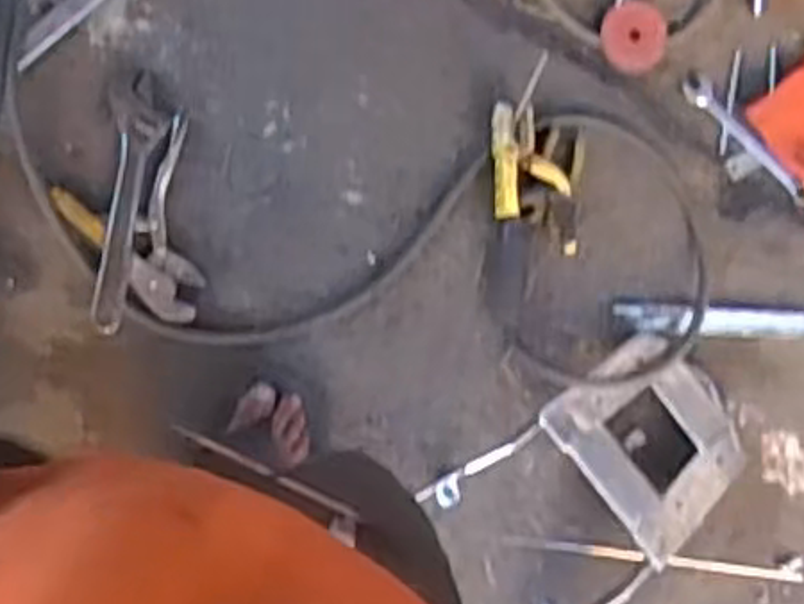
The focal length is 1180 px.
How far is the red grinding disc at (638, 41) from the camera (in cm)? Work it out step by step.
Edge pixels: (634, 0), (634, 75)
Real size ≈ 9.4 cm
Size in the image = 75 - 0 = 75 px
Distance = focal length · real size / size in the image = 1180 · 9.4 / 75 = 147.9 cm
